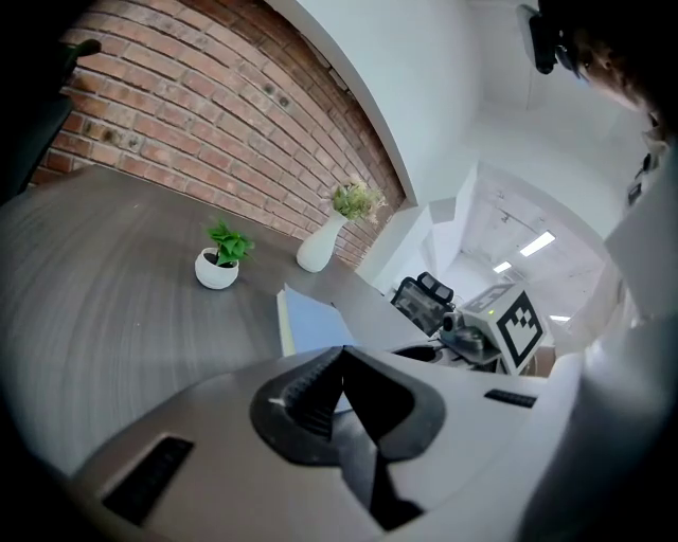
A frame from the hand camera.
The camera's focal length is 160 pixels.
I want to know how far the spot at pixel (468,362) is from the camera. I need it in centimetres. I'd estimate 9.5cm.
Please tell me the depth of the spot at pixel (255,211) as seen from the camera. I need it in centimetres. It's roughly 55.8cm from the lens.
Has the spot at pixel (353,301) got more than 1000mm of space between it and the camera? No
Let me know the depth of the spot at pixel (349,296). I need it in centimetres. The depth is 50.5cm.
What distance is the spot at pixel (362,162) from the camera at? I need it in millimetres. 729mm, roughly.
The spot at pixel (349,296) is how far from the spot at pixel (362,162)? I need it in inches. They're about 27.4in apart.
